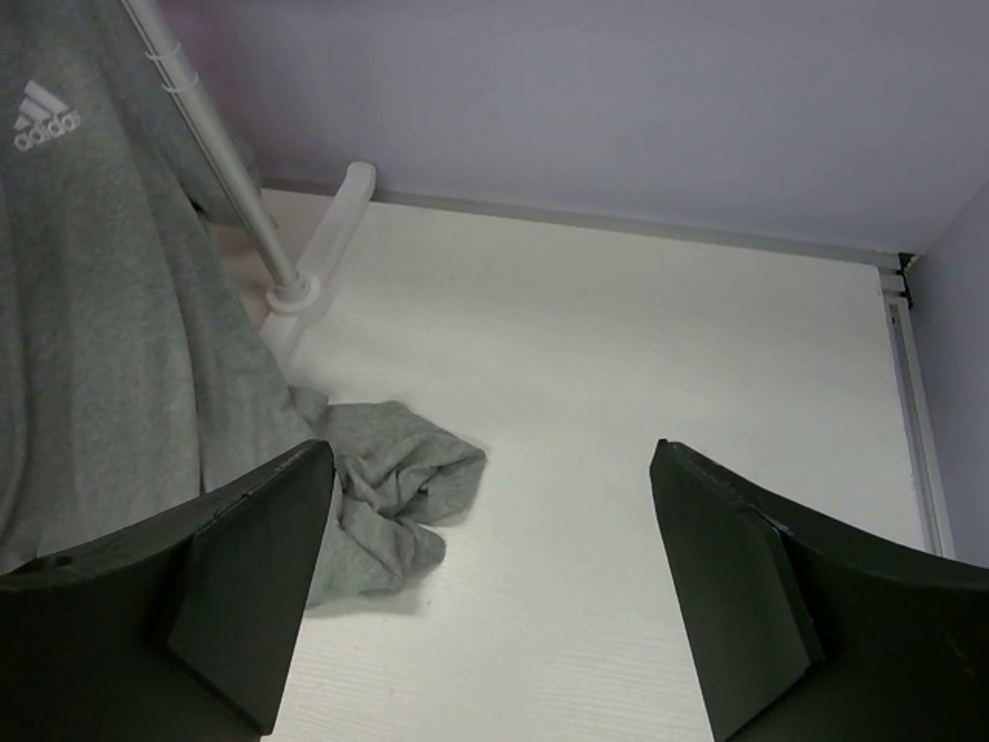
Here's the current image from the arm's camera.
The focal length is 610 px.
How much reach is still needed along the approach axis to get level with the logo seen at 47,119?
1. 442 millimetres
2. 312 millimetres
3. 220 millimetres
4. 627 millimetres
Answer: 2
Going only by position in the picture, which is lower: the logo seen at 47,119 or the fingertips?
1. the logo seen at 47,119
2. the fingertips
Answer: 2
